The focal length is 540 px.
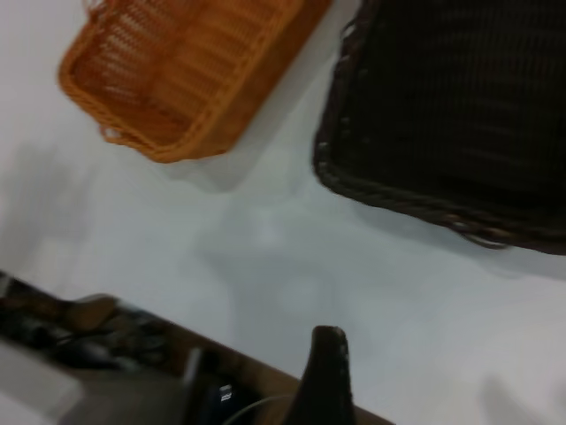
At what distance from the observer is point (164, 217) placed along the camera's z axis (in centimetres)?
63.7

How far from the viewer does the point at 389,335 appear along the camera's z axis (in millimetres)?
496

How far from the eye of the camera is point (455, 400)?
459 mm

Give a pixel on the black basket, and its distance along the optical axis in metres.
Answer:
(460, 106), 0.512 metres

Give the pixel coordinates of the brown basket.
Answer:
(186, 71)

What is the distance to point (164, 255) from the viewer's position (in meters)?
0.623

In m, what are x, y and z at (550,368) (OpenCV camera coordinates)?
(0.219, 0.122, 0.436)

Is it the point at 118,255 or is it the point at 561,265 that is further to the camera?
the point at 118,255

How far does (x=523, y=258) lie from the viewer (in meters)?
0.467

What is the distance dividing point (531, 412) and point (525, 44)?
0.321 metres

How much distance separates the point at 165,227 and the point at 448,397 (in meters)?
0.355

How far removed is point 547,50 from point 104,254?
0.523 meters

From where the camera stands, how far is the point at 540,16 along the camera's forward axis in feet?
1.627

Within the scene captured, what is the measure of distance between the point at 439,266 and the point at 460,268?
0.018 m

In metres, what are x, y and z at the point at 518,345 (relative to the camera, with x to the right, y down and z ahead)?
(0.199, 0.107, 0.450)

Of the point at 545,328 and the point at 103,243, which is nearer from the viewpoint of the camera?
the point at 545,328

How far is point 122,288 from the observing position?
636 mm

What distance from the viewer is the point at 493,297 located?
469 millimetres
